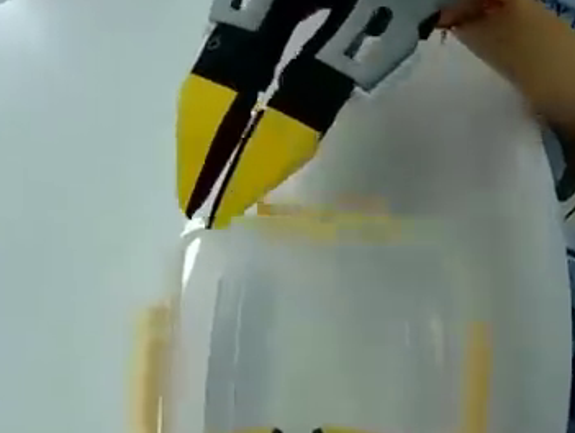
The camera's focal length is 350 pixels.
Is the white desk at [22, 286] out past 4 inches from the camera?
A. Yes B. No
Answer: A.
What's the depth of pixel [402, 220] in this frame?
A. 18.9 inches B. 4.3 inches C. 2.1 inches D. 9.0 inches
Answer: D.
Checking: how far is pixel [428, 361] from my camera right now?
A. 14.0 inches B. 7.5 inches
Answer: B.
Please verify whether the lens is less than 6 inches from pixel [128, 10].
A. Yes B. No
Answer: B.
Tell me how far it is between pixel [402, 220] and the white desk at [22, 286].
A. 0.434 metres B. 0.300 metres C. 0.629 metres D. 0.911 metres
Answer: B.
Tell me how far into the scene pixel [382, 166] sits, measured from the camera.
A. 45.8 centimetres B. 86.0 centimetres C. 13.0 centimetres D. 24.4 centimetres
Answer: D.
